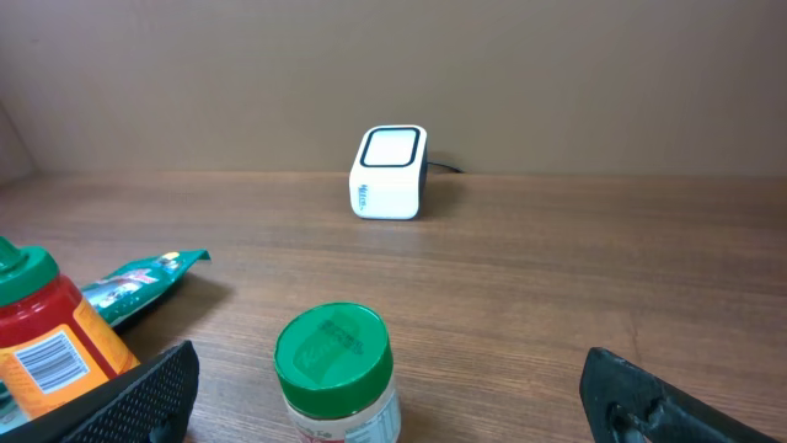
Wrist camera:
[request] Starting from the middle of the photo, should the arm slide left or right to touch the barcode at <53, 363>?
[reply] left
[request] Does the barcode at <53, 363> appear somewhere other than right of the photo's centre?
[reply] yes
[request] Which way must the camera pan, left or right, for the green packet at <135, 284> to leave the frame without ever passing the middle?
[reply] right
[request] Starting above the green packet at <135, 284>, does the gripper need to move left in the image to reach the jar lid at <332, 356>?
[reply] no
